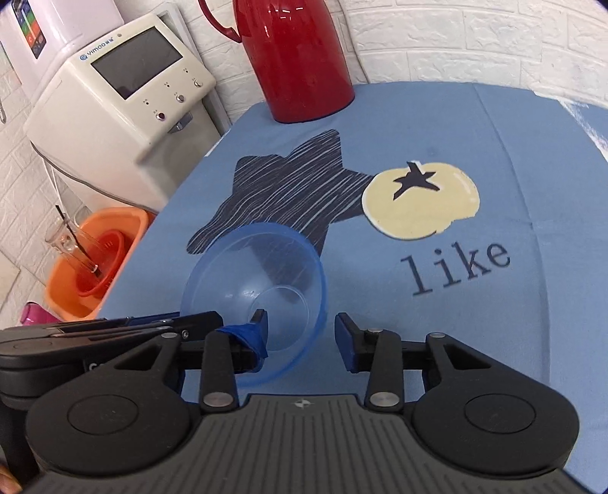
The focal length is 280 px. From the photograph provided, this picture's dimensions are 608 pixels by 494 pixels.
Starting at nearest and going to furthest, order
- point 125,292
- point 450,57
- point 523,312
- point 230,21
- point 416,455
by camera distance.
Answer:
1. point 416,455
2. point 523,312
3. point 125,292
4. point 450,57
5. point 230,21

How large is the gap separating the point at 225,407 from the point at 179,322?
0.296 ft

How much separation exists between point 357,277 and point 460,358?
132 mm

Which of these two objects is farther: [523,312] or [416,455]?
[523,312]

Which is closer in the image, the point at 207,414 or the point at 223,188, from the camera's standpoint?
the point at 207,414

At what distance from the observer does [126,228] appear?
0.570m

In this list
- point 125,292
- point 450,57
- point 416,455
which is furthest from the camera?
point 450,57

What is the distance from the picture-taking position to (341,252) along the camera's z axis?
222 mm

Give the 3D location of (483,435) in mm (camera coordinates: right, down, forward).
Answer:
(36, 38, 39)

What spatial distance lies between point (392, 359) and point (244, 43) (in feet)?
1.389

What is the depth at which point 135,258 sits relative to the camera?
307mm

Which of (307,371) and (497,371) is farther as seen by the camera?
(307,371)

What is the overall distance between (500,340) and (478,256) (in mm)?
66

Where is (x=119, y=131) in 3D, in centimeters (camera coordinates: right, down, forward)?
(-28.5, -18.0, 34.5)

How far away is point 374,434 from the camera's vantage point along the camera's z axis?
46 mm

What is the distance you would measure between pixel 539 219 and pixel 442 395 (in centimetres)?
21.5

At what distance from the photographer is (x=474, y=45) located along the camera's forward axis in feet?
0.965

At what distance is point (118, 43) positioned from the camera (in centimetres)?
30.1

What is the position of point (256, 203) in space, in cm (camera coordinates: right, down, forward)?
(-4.9, -4.6, 29.1)

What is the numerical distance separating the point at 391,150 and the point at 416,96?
0.500 ft

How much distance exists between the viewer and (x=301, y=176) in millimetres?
298

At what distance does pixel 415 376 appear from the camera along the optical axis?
13.5cm

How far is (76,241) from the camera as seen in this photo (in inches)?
17.93
